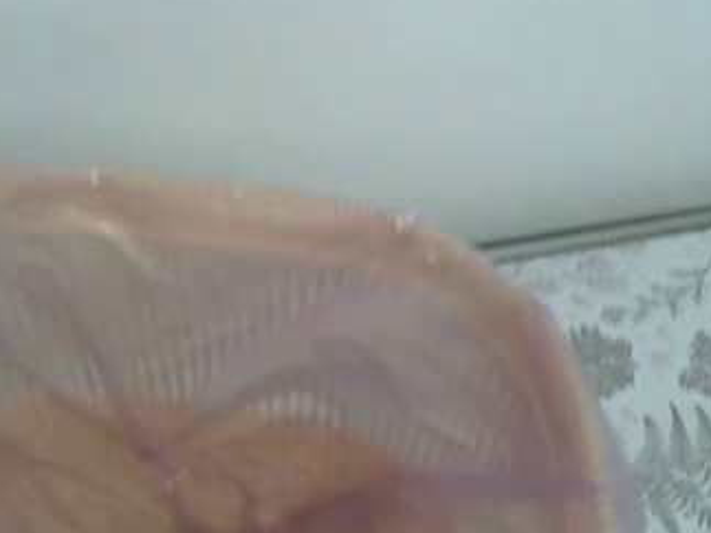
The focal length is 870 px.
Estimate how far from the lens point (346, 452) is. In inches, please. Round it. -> 12 in
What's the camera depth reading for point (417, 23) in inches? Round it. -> 21 in
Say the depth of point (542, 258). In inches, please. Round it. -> 26 in
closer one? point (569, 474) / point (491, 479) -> point (569, 474)
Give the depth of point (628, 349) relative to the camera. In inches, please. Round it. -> 24 in
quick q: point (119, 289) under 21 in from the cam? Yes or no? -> yes
